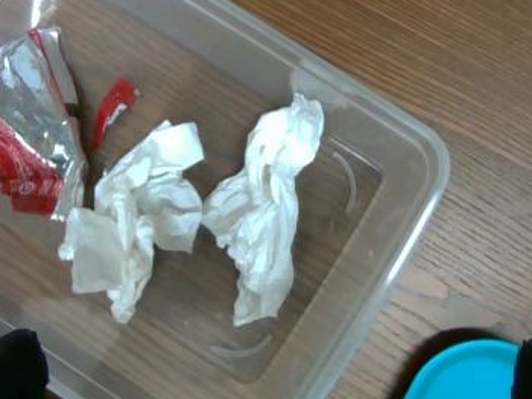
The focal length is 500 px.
- Sideways move to line up with the foil wrapper at (8,85), please.
- Left 0.173 m.
- Depth reading at the foil wrapper at (8,85)?
- 0.311 m.
